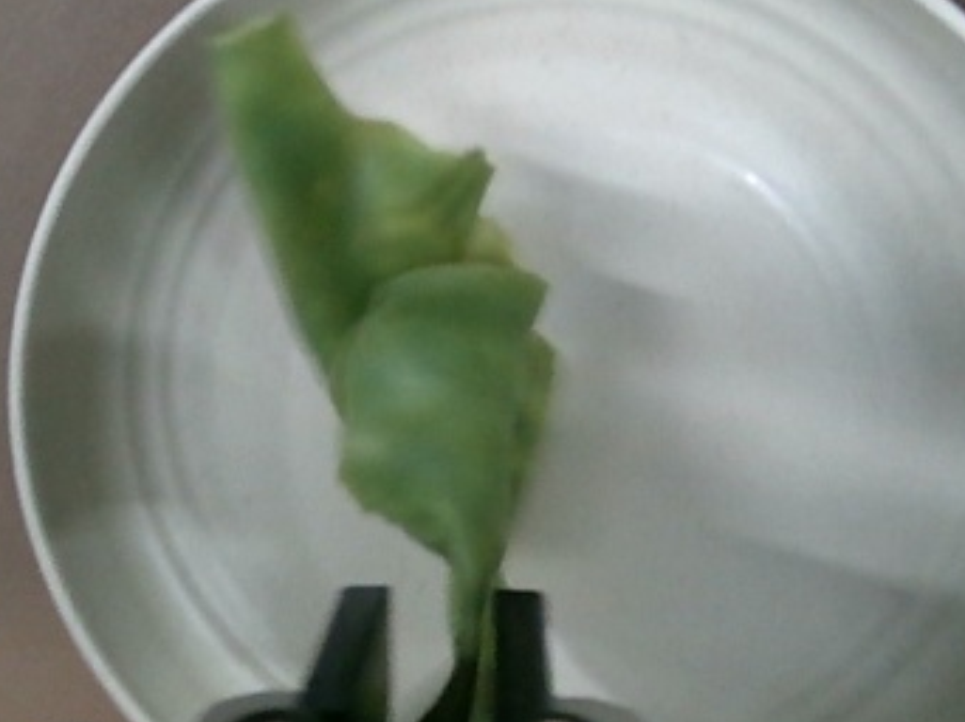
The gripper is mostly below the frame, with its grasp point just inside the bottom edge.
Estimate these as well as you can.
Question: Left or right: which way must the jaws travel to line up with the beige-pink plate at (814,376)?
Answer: Right

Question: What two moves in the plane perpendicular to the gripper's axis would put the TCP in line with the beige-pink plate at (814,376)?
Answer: 6.6 centimeters to the right, then 4.1 centimeters up

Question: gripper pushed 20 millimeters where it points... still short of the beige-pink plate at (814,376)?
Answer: Yes

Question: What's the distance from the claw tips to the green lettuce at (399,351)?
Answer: 5.3 centimeters

